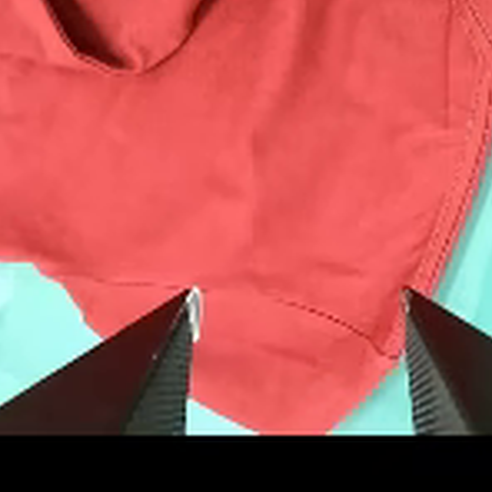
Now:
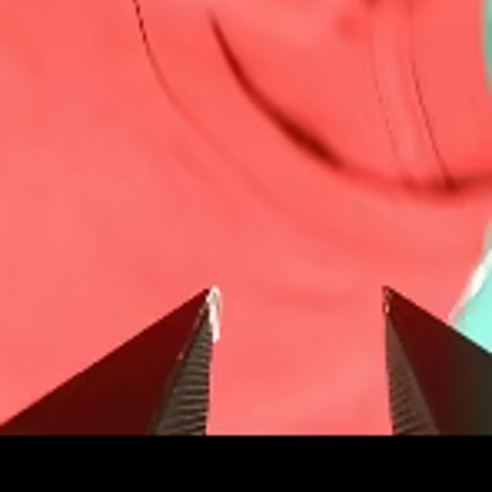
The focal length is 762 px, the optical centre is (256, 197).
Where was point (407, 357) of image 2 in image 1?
on the gripper
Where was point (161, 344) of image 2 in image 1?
on the gripper
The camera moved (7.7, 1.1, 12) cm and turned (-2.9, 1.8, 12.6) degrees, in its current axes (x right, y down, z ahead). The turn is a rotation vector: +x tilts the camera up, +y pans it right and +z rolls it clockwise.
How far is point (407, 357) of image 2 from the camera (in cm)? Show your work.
Same point in image 1: it moves with the camera, so can't triangulate
Estimated depth ≈ 13.9 cm
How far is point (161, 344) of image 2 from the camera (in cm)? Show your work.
Same point in image 1: it moves with the camera, so can't triangulate
Estimated depth ≈ 13.5 cm
